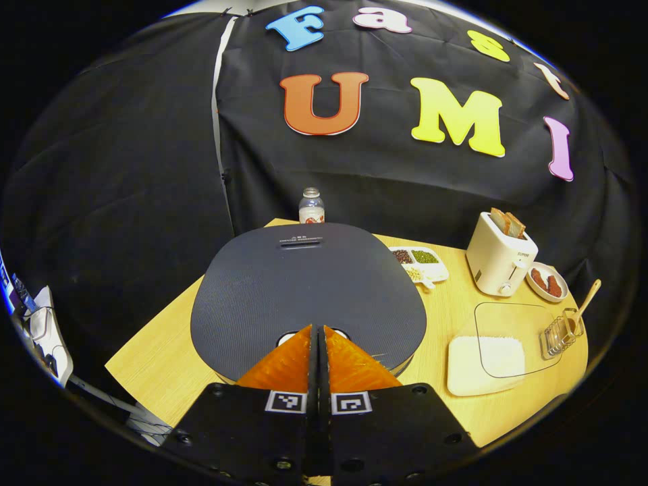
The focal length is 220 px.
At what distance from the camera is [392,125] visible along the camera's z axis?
0.56 metres

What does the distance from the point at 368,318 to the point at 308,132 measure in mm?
692

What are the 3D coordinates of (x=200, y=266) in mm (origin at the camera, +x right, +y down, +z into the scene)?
(-526, 114, 803)

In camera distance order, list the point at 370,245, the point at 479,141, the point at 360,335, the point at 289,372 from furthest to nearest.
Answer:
1. the point at 479,141
2. the point at 370,245
3. the point at 360,335
4. the point at 289,372

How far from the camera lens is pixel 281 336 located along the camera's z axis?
0.14 meters

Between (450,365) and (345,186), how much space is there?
641 mm

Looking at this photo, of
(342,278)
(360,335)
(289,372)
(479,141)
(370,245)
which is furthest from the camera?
(479,141)

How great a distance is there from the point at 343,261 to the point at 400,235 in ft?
1.93

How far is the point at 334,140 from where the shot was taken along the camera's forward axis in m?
0.63

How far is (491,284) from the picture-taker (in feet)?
1.23

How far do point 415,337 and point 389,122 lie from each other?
681 mm

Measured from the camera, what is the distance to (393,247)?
58.0 cm

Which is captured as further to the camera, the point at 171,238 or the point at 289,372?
the point at 171,238

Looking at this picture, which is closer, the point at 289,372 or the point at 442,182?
the point at 289,372

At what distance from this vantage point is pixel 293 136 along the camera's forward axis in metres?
0.65

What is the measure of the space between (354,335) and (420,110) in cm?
72.5

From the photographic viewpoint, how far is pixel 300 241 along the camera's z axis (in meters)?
0.23

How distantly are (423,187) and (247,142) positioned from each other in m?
0.65

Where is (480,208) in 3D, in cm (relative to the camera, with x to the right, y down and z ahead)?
(53.7, -13.5, 58.9)

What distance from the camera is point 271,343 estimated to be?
13.4 centimetres

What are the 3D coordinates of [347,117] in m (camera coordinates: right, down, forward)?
(0.075, -0.458, 0.584)

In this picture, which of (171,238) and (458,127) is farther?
(171,238)

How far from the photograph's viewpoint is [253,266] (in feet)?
0.66
